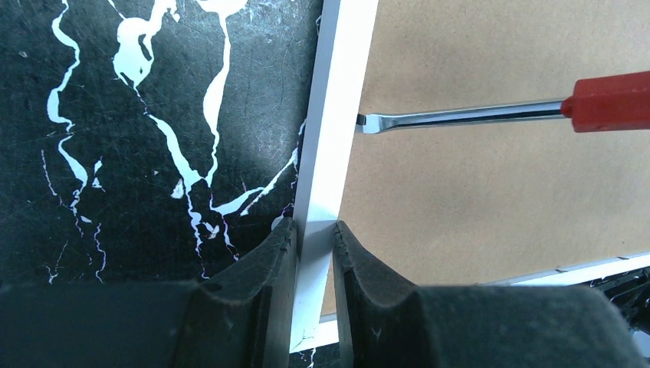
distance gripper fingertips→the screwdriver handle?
10.8 cm
